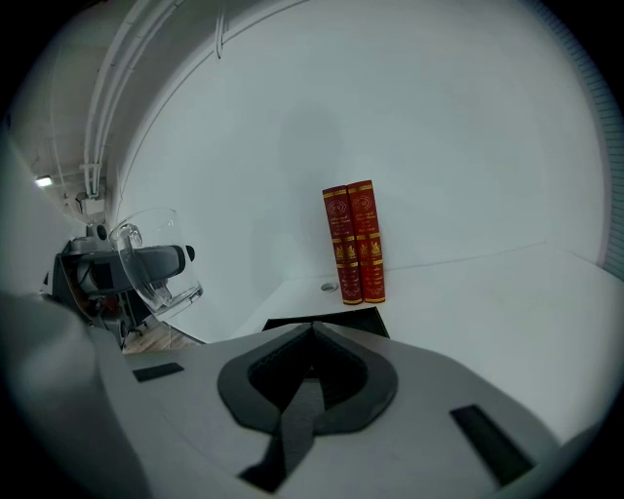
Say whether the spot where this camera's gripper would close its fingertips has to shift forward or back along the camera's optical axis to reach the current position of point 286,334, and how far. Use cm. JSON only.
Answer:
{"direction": "back", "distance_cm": 2.2}

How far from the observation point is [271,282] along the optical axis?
597 mm

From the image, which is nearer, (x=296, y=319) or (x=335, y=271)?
(x=296, y=319)

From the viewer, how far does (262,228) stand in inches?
21.07

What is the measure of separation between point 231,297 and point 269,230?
0.461 meters

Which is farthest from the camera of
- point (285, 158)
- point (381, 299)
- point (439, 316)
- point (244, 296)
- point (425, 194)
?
point (244, 296)

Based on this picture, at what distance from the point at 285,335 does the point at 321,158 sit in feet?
1.529

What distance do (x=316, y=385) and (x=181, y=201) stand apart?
980 millimetres

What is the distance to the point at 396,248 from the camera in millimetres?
424

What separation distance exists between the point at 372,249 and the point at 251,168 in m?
0.496

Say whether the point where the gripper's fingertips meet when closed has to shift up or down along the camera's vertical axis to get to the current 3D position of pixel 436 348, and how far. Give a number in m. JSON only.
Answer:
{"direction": "down", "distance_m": 0.101}

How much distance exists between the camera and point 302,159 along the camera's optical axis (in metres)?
0.421

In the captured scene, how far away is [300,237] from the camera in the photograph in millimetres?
503

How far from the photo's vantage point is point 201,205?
59.3 centimetres

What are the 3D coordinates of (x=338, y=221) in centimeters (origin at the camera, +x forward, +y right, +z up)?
(28.7, 5.1, 5.7)

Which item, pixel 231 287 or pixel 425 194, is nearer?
pixel 425 194

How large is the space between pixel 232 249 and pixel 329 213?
1.672 ft

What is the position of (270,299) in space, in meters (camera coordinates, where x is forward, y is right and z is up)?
(0.443, -0.134, -0.157)

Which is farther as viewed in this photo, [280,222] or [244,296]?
[244,296]

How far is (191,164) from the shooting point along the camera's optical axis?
54.6 centimetres

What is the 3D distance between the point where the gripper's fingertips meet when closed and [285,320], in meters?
0.190

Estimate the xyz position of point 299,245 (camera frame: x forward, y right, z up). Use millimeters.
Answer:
(513, -46, 18)

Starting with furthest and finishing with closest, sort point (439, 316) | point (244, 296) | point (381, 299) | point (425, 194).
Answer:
point (244, 296) > point (425, 194) > point (381, 299) > point (439, 316)

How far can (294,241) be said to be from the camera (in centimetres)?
51.4

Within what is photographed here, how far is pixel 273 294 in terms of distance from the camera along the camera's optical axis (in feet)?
1.547

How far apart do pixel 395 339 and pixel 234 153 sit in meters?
0.745

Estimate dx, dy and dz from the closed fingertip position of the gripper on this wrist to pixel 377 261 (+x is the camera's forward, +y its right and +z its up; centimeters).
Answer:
(18.5, 14.2, 2.9)
